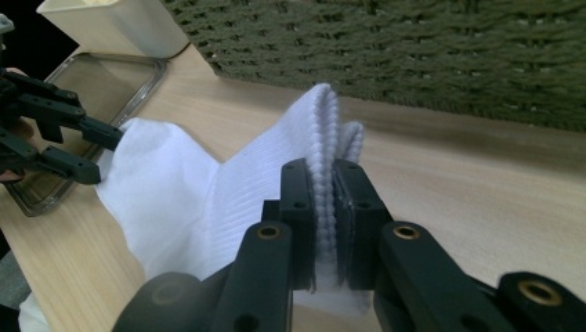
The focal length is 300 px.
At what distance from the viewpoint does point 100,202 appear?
0.834 feet

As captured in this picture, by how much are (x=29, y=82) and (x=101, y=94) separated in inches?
4.41

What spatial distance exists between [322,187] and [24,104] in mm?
285

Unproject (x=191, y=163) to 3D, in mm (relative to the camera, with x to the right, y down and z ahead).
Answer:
(-75, -1, 222)

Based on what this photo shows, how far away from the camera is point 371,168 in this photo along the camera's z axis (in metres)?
0.166

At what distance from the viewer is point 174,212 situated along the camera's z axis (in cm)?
20.4

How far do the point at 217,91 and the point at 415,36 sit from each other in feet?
0.596

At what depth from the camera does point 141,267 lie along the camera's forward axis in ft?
0.645

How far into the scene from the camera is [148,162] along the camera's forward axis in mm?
241

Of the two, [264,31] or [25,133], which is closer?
[264,31]

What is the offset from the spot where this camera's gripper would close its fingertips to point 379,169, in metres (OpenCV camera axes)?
(0.039, -0.004, 0.051)

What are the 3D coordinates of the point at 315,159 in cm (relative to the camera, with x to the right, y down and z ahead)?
(0.8, -0.2, 10.4)

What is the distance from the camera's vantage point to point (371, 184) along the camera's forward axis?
8.6 centimetres

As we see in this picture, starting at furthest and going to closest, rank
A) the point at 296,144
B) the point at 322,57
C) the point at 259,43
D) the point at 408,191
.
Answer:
the point at 259,43, the point at 322,57, the point at 408,191, the point at 296,144

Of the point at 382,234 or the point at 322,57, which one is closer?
the point at 382,234

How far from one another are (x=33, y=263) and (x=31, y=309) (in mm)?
143

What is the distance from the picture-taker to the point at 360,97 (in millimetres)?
194

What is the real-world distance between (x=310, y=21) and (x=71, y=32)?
0.442 m

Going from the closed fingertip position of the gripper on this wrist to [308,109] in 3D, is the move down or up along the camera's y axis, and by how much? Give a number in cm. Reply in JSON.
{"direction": "up", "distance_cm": 2.8}

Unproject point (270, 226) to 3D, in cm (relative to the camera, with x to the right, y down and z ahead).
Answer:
(-0.5, 1.4, 7.0)

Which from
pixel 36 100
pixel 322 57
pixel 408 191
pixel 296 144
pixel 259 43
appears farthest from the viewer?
pixel 36 100

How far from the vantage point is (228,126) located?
0.237 meters

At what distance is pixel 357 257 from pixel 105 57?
0.490 metres

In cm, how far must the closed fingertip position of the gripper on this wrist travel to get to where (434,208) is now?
6.7

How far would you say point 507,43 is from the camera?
0.118 meters

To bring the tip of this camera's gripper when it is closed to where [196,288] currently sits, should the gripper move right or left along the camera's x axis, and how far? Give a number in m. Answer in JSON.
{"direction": "left", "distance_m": 0.027}
